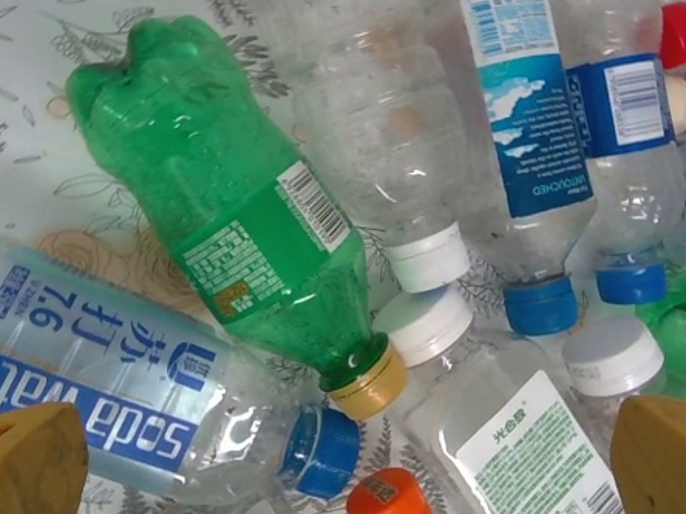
Robot, is the green bottle near (173, 122) under 3 inches from your finger tips? Return JSON.
=> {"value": false}
Teleop check — nudging the hand 20 inches forward, would it still be short of the blue label near (618, 99)? Return JSON.
=> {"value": false}
How far should the hand move laterally to line up with the blue label near (618, 99) in inches? Return JSON. Count right as positive.
=> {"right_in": 4.6}
